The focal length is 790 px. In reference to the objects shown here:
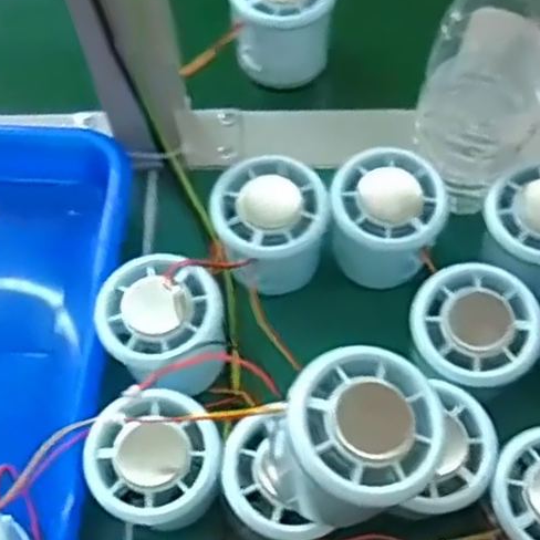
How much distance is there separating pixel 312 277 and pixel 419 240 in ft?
0.24

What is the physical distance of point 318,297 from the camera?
43.2cm

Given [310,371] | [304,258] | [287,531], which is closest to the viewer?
[310,371]

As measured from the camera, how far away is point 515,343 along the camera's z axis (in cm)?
35.2

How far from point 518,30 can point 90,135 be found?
0.23m

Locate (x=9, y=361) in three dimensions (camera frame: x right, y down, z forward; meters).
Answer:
(-0.137, 0.048, 0.414)

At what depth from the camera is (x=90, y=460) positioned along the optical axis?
0.34 m

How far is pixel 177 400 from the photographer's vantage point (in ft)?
1.13

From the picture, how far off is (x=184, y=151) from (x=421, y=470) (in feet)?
0.82

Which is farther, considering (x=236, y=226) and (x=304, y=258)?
(x=304, y=258)

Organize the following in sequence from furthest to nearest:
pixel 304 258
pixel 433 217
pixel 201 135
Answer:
pixel 201 135 → pixel 304 258 → pixel 433 217

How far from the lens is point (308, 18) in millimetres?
446

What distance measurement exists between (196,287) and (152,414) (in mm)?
65

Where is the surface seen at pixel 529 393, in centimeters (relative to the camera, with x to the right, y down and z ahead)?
(13.5, 6.4, 40.3)

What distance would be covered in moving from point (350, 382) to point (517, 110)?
0.21m

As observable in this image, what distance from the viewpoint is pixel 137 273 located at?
373 mm

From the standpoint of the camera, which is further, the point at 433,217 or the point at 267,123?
the point at 267,123

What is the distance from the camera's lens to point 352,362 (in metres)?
0.29

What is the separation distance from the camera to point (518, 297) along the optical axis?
35.7 centimetres

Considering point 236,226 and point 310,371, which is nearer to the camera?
point 310,371

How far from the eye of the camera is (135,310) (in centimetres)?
43.0

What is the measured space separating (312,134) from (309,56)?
1.88 inches

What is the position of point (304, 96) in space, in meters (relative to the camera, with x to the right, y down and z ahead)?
(0.038, -0.187, 0.858)
